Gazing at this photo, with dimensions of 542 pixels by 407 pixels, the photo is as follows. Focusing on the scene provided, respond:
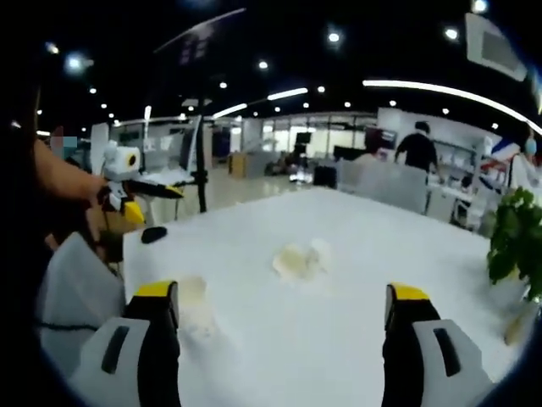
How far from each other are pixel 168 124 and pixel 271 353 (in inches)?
260.02

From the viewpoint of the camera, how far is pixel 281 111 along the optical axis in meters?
5.368

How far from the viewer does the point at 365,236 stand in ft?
1.868

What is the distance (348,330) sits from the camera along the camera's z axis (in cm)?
23.7

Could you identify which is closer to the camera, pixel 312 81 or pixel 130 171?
pixel 130 171

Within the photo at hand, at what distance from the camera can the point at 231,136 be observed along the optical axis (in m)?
5.450

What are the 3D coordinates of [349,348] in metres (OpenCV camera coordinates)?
(0.109, 0.223, 0.201)

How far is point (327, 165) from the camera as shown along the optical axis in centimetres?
462.4

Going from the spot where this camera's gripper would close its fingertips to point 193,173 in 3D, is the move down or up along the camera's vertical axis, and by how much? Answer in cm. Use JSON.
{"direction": "up", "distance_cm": 21.3}

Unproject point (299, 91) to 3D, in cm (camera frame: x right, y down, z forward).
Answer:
(48.5, -291.2, 389.7)

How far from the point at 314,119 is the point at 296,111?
64.0cm

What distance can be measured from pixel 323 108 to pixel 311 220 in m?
5.694

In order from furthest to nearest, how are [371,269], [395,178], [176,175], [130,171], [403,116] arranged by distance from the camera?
[403,116], [395,178], [176,175], [371,269], [130,171]

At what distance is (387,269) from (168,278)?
1.765 ft

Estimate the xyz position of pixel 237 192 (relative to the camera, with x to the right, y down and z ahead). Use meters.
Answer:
(-0.994, -0.314, 4.097)

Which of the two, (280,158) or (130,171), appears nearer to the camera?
(130,171)

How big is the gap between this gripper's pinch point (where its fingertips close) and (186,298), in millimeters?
148

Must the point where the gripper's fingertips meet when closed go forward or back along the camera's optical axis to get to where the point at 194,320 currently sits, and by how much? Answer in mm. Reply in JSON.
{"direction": "forward", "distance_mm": 48}

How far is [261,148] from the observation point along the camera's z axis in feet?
18.672

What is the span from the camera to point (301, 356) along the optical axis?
195 mm

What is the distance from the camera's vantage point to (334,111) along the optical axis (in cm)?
508.8

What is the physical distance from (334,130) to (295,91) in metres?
1.997

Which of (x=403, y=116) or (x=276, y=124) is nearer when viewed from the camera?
(x=403, y=116)

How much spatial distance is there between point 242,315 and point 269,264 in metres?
0.164

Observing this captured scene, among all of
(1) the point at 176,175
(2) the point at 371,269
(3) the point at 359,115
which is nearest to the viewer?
(2) the point at 371,269

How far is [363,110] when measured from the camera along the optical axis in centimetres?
458.5

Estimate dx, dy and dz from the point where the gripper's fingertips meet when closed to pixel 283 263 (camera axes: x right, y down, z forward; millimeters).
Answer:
(-5, 71, 258)
